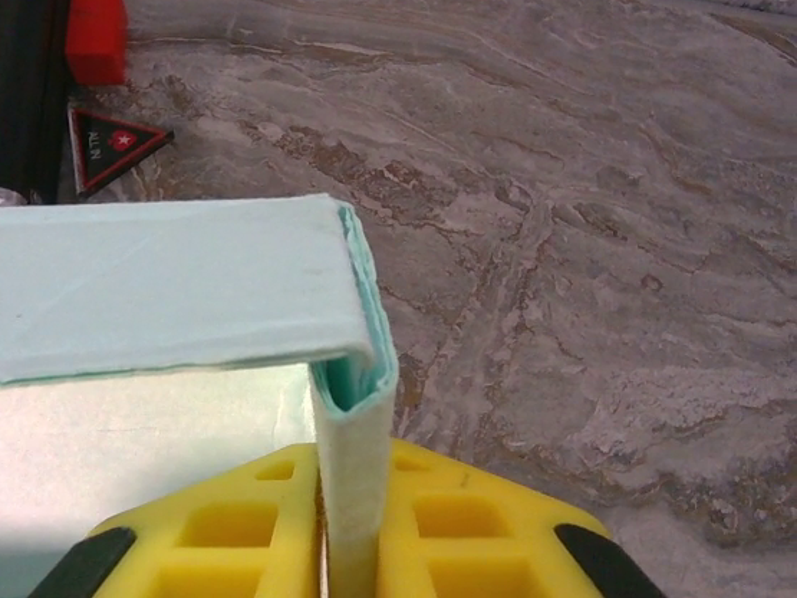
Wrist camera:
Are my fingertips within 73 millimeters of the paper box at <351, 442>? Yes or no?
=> Yes.
